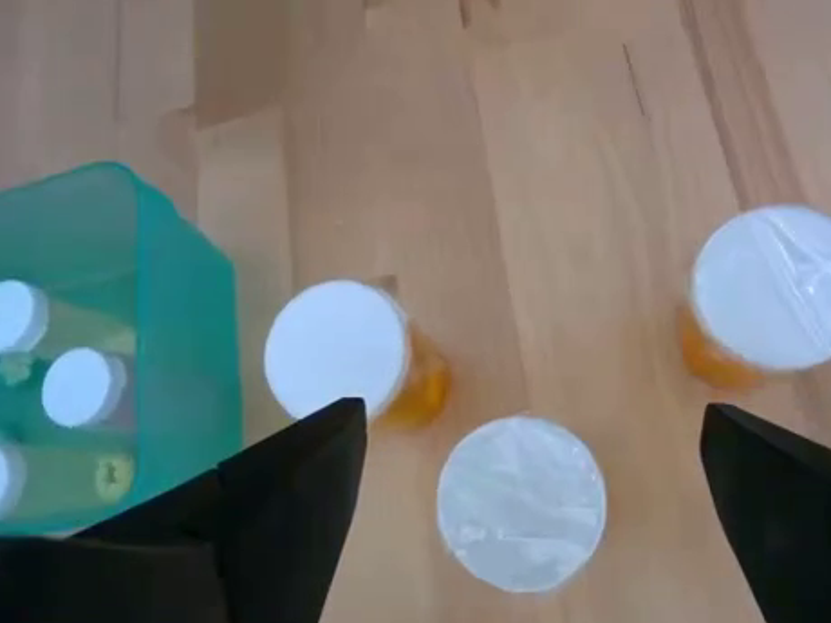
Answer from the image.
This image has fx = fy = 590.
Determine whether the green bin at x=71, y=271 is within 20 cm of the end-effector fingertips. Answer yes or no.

no

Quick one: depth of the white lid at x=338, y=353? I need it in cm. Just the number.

18.0

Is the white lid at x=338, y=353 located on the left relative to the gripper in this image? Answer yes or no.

yes

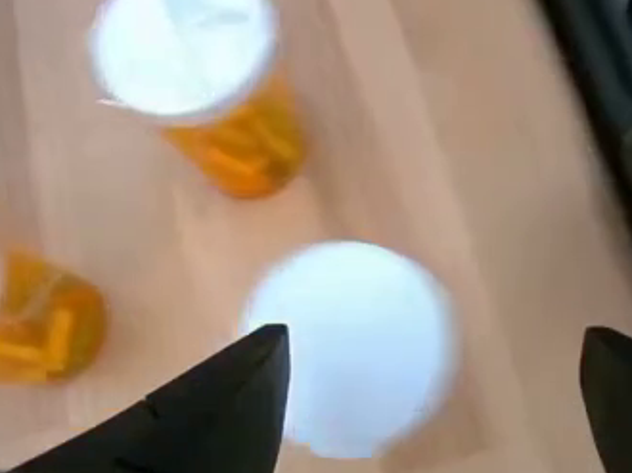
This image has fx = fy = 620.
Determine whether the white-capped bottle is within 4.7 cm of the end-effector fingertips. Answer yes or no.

yes

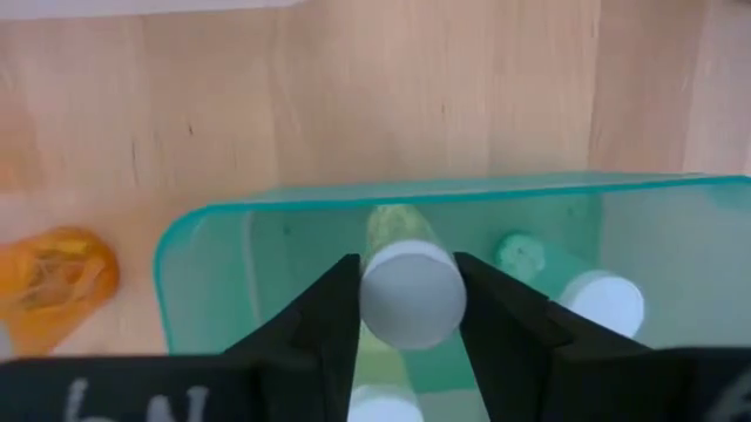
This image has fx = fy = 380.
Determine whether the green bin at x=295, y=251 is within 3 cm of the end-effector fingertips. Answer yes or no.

no

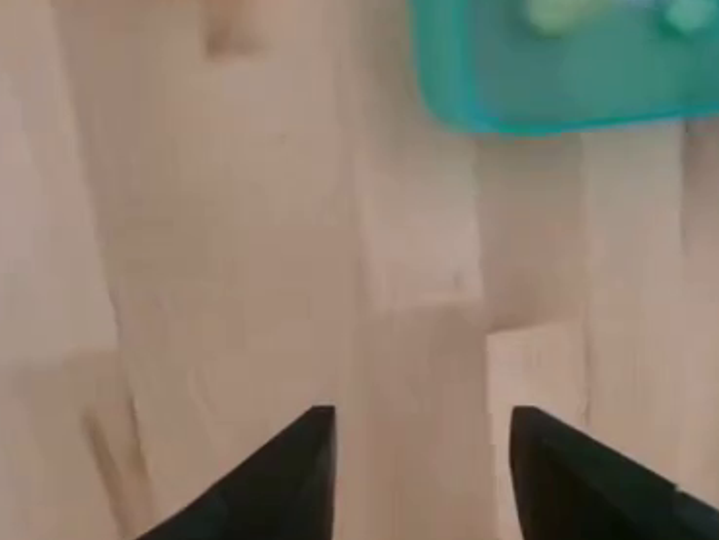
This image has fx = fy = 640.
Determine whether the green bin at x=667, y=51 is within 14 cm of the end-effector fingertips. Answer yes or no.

no

